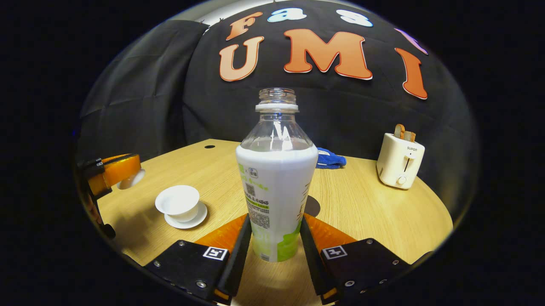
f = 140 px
The wooden bench at pixel x=375, y=213 sits 20.9 centimeters from the camera.
Between the spot at x=296, y=72 and the spot at x=290, y=230, the more distant from the lens is the spot at x=296, y=72.
From the wooden bench at pixel x=375, y=213 to the spot at x=290, y=230 it is 23.9 centimeters.
The spot at x=194, y=114 lies at a distance from the spot at x=353, y=230 of about 94.5 centimeters.
Looking at the spot at x=184, y=135 and the spot at x=353, y=230, the camera sits closer to the spot at x=353, y=230.
Between the spot at x=224, y=112 and the spot at x=331, y=61, the greater distance from the camera belongs to the spot at x=224, y=112.
The straight-line distance between the spot at x=184, y=135 and the spot at x=224, y=112 is 42.3 centimeters.
Relative to the camera, the spot at x=194, y=114 sits at a depth of 71.5 centimeters.
